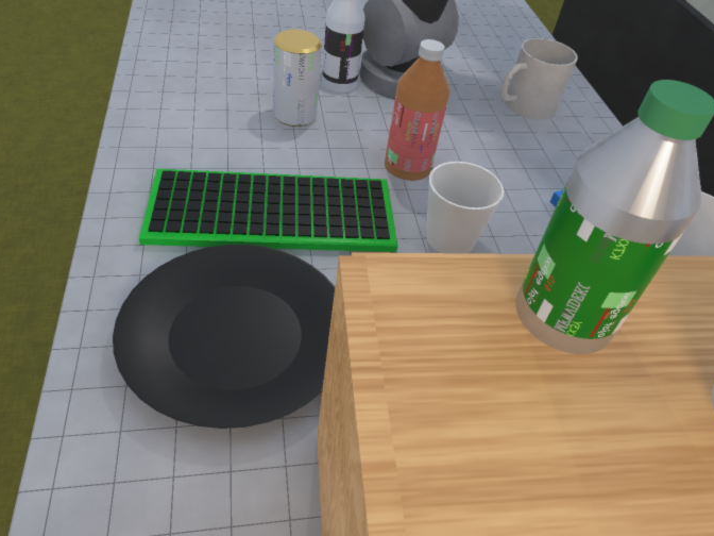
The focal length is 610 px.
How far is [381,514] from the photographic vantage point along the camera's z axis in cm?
28.2

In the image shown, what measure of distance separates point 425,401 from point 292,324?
13.30 inches

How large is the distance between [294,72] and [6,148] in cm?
186.1

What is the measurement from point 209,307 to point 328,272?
14.2 cm

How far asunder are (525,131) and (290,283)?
1.679ft

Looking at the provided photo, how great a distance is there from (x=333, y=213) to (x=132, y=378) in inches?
12.29

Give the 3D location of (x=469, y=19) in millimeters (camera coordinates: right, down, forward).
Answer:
(230, -510, 1251)

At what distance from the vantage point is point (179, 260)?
2.210 feet

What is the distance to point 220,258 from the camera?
0.687 meters

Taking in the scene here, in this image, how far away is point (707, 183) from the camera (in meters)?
1.038

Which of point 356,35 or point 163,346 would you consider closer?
point 163,346

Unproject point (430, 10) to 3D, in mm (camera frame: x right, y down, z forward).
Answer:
(110, -385, 910)

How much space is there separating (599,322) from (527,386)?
0.054 m

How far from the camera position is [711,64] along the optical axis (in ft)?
3.346

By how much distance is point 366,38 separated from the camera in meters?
0.984

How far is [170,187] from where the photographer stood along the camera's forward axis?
760 millimetres

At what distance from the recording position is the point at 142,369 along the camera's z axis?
22.79 inches

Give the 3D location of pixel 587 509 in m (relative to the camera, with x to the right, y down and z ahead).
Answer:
(0.112, 0.117, 0.294)

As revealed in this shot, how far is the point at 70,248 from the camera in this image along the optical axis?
1.954 m
